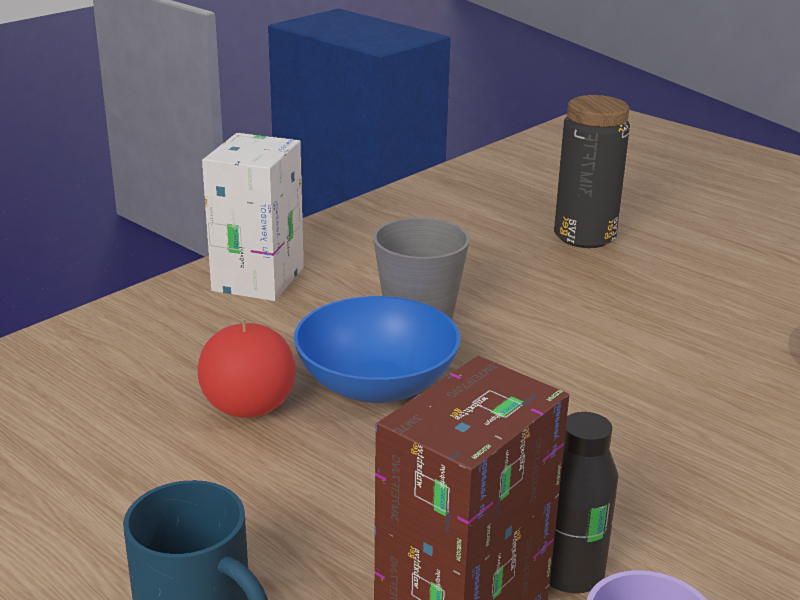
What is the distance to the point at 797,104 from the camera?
4.072m

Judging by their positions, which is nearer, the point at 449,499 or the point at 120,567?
the point at 449,499

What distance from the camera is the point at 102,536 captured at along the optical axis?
2.496 ft

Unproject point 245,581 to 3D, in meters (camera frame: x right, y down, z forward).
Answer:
(-0.088, 0.160, 0.632)

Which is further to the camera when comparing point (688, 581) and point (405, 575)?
point (688, 581)

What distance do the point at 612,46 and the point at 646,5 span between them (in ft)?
0.942

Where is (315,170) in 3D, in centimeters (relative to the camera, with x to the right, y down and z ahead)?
(-20.5, -31.4, 269.9)

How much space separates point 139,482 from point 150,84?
7.648 ft

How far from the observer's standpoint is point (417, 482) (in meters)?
0.603

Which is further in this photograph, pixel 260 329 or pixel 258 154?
pixel 258 154

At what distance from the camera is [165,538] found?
704mm

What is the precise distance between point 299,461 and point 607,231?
1.579 feet

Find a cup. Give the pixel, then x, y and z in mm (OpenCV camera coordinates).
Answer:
(422, 273), at (19, -23, 964)

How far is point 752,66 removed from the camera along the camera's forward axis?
422.0 cm

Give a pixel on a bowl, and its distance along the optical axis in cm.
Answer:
(376, 347), 97.3 cm

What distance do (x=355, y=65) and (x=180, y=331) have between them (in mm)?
1576

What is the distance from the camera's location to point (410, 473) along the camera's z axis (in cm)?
60.4

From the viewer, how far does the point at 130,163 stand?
318.5 centimetres

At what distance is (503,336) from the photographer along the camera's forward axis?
39.79 inches
